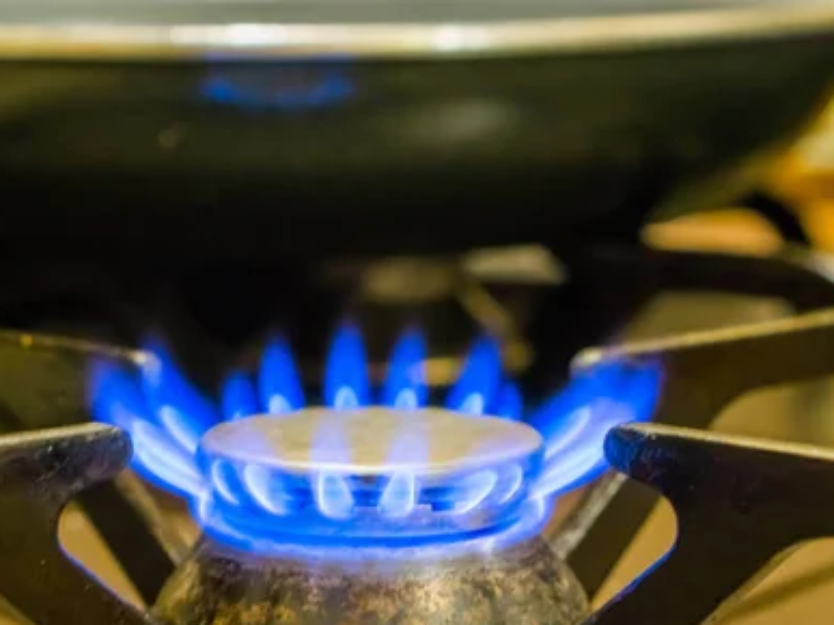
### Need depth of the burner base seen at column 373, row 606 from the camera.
approximately 17.9 inches

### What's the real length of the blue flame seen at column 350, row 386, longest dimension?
approximately 4.6 inches

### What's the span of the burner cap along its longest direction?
approximately 2.3 inches

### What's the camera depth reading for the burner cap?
approximately 17.9 inches

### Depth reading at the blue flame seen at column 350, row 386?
approximately 22.8 inches

